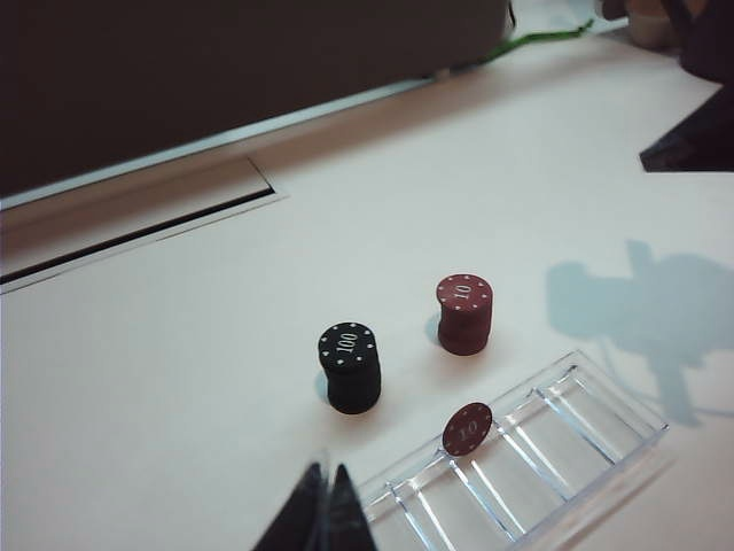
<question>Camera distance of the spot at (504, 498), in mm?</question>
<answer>319 mm</answer>
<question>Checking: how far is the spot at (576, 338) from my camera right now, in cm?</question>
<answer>40.8 cm</answer>
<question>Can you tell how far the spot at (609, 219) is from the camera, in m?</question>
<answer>0.514 m</answer>
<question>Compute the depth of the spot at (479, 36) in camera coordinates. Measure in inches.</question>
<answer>29.6 in</answer>
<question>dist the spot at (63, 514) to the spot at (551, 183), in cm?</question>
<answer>51.7 cm</answer>
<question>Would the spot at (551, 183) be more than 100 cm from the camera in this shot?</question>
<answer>no</answer>
